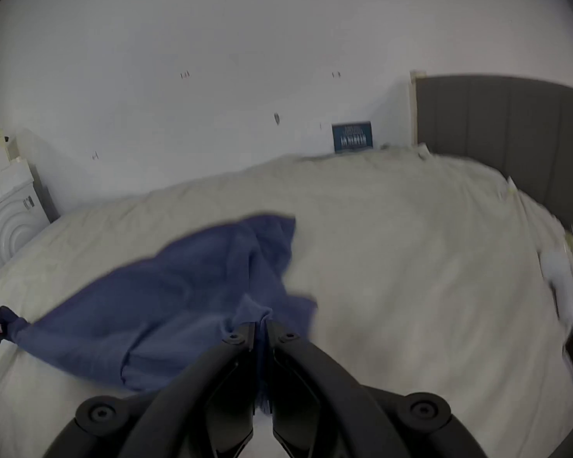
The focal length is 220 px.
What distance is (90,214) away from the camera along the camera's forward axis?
0.751 metres

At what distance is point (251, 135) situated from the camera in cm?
87.0

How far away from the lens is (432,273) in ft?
0.796

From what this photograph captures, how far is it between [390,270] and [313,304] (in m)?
0.111

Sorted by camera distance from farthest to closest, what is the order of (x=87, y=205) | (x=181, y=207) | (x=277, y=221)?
(x=87, y=205) → (x=181, y=207) → (x=277, y=221)

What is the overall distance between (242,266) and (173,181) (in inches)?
34.40

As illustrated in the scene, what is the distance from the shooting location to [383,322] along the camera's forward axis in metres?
0.207

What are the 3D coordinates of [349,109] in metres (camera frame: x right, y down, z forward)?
(0.276, -0.502, 0.824)

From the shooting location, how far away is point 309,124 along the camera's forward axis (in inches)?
33.79

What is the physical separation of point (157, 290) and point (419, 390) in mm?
321

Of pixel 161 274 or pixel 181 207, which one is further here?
pixel 181 207

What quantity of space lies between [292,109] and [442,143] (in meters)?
0.592

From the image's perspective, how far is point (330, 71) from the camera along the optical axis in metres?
0.741

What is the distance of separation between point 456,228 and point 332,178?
346 millimetres

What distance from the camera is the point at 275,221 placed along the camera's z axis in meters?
0.361

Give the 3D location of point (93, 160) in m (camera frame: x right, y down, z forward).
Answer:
(-1.052, -0.381, 0.856)

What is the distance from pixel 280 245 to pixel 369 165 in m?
0.466

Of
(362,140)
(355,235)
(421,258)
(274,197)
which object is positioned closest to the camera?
(421,258)

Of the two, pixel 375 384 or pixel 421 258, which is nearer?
pixel 375 384

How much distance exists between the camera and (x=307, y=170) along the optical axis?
0.681 m

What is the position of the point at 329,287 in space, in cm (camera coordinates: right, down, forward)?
(5.3, 7.1, 26.2)

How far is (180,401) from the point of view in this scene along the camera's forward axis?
4.5 cm

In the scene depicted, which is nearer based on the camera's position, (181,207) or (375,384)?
(375,384)
